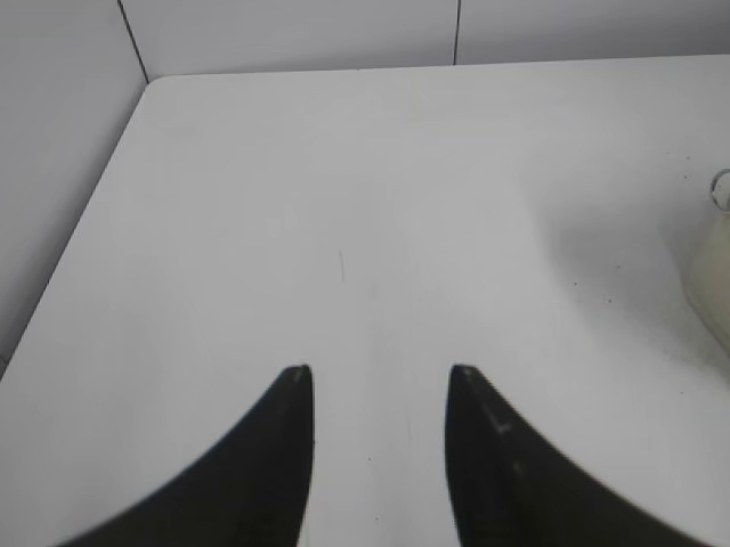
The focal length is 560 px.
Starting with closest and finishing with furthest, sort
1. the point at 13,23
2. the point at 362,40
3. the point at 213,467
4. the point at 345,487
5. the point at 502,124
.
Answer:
the point at 213,467 < the point at 345,487 < the point at 13,23 < the point at 502,124 < the point at 362,40

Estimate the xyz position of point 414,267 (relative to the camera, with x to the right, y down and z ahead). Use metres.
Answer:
(0.042, 0.010, 0.474)

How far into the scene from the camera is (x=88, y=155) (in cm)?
58.6

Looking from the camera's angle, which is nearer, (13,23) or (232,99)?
(13,23)

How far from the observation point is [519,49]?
0.74m

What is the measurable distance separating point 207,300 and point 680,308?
0.37 meters

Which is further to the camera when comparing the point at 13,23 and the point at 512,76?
the point at 512,76

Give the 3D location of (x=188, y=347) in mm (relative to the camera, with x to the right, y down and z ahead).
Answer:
(-133, 70, 426)

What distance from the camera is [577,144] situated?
58.2 centimetres

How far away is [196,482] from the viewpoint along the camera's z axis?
0.07 m

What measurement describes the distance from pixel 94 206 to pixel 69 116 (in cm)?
9.3

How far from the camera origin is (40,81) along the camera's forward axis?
0.51m

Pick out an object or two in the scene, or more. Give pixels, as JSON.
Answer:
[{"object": "silver pull ring", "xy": [719, 188]}]

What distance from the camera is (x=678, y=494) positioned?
0.34 m

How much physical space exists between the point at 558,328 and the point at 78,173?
1.560ft

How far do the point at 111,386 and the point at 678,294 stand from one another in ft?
1.42

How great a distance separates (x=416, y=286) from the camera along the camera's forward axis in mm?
459

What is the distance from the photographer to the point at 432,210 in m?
0.52
